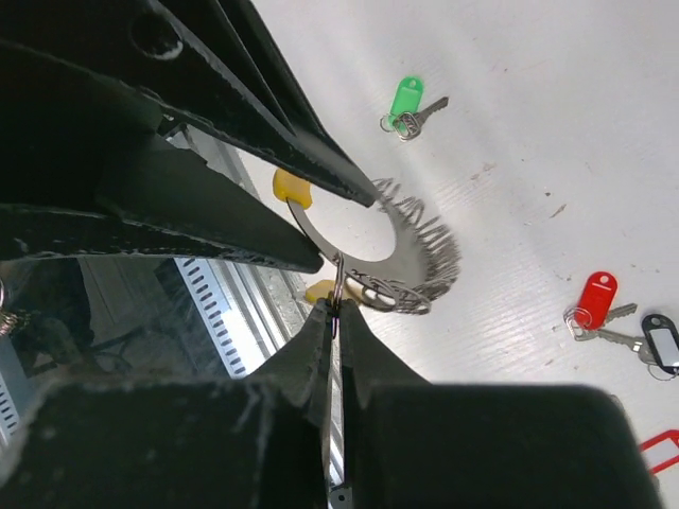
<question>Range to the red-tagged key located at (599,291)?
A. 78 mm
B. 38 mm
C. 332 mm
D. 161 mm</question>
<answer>C</answer>
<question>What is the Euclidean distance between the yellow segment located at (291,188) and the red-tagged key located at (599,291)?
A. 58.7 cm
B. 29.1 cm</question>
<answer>B</answer>
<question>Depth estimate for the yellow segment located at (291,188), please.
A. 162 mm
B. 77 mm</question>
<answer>A</answer>
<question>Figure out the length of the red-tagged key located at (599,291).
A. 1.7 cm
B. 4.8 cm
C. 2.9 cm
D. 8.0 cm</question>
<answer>B</answer>
